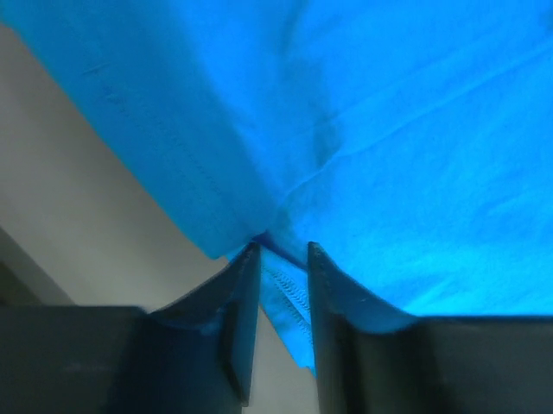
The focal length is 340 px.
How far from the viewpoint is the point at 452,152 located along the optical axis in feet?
0.477

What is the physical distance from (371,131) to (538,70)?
0.216 feet

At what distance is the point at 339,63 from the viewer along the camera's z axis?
12.6 centimetres

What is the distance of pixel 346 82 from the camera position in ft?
0.424

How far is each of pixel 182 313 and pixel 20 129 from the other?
12.7 centimetres

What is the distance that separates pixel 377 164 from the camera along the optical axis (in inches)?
5.85

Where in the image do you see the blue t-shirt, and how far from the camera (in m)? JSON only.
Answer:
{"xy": [389, 129], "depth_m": 0.139}

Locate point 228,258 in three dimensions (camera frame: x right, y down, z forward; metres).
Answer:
(-0.026, 0.026, 0.170)

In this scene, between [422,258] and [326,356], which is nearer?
[326,356]

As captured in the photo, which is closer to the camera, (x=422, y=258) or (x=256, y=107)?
(x=256, y=107)

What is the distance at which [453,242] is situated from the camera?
0.170 m

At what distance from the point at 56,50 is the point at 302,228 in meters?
0.121

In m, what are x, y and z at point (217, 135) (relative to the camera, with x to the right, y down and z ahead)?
(-0.027, -0.030, 0.141)

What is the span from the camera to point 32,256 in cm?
17.8

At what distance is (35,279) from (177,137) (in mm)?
126

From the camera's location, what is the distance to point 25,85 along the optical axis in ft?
0.436

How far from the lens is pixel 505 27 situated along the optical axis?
0.120 metres

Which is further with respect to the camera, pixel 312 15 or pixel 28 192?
pixel 28 192
